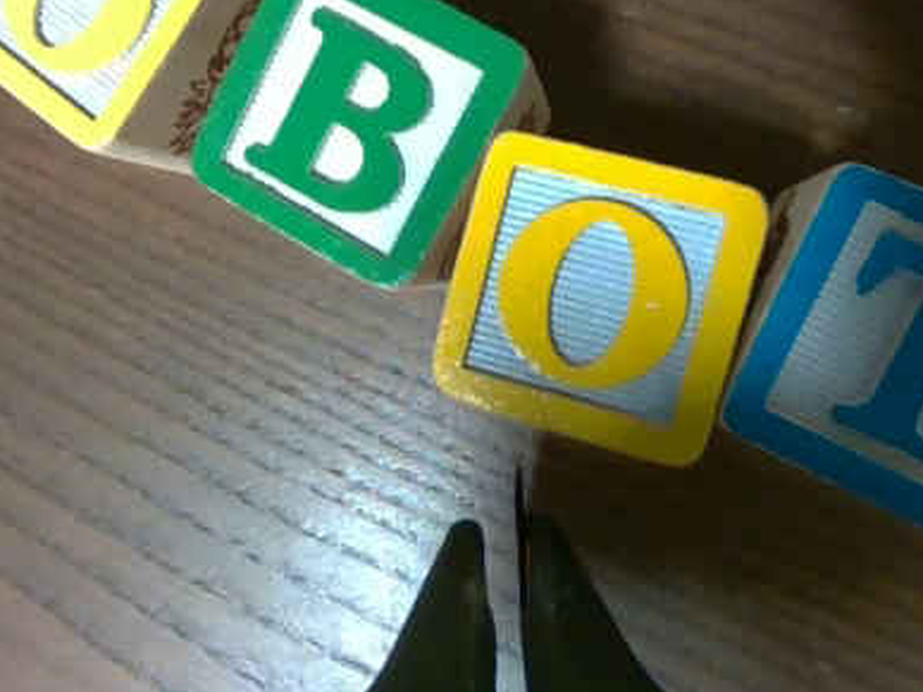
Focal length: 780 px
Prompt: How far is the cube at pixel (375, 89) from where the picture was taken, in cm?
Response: 8.4 centimetres

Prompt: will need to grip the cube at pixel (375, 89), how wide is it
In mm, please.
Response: 30 millimetres

